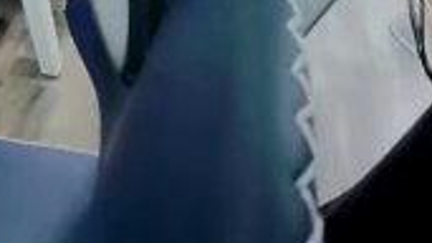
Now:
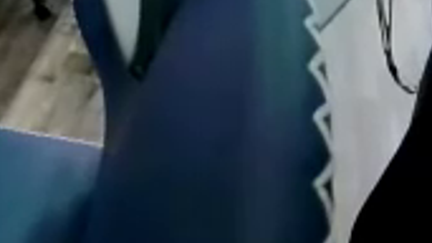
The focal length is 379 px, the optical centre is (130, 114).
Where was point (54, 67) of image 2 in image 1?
[2, 72]
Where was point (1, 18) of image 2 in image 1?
out of view
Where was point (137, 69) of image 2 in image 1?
moved
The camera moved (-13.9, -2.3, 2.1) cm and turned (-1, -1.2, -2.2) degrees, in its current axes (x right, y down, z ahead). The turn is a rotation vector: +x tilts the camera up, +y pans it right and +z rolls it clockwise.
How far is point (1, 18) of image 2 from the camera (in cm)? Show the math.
Same point in image 1: out of view, so can't triangulate
Depth by eye ≈ 124.9 cm
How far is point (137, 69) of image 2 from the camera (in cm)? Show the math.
Same point in image 1: it moved, so can't triangulate
Depth by eye ≈ 13.1 cm
